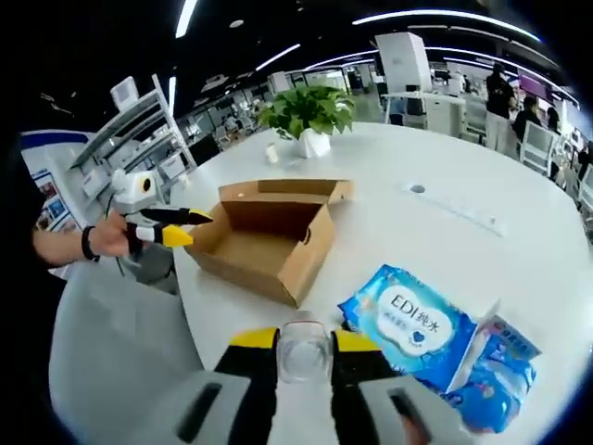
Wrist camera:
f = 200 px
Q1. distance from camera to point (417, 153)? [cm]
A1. about 56.8cm

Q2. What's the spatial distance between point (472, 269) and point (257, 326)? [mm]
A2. about 376mm

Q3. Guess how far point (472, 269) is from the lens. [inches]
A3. about 9.5in

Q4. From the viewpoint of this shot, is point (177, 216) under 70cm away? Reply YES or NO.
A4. YES

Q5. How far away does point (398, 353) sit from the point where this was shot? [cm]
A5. about 17.7cm

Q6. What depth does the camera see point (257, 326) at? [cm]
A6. about 28.7cm

